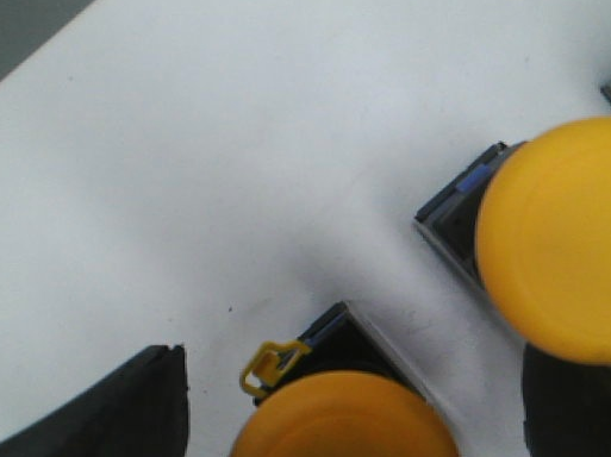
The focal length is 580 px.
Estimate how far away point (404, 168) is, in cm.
16.4
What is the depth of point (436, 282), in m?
0.17
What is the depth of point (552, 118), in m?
0.16
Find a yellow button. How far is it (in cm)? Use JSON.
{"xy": [603, 224], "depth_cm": 8.9}
